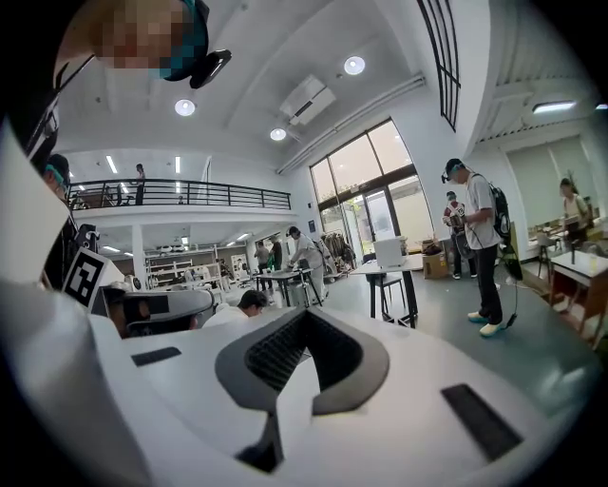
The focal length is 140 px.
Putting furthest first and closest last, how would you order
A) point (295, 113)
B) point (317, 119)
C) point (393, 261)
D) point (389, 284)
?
1. point (317, 119)
2. point (295, 113)
3. point (389, 284)
4. point (393, 261)

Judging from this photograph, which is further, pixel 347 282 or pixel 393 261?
pixel 347 282

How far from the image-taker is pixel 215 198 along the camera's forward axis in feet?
11.305

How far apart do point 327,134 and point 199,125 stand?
3549 mm

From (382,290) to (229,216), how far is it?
12.741 ft

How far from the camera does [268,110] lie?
3045 millimetres

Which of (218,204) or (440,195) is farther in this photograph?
(218,204)

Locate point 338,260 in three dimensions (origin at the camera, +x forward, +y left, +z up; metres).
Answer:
(3.997, -0.835, -0.644)

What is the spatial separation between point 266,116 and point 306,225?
11.517ft

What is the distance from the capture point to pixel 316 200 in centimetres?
453.0

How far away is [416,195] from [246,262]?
5.958m

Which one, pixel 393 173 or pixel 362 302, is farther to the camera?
pixel 393 173

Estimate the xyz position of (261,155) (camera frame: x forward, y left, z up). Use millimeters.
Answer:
(4247, 1582, 2722)

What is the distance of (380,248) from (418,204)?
2.492 meters

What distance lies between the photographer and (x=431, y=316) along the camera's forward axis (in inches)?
47.63

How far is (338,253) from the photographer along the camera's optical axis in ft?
13.139

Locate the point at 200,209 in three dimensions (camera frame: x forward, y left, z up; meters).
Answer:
(3.112, 2.769, 0.710)

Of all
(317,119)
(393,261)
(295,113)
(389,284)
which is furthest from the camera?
(317,119)

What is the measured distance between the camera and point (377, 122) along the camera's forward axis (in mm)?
2903

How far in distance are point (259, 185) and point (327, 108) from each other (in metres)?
3.108

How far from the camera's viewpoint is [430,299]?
5.065 ft

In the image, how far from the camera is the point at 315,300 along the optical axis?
2.570 m

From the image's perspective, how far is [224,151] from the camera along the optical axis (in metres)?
3.491
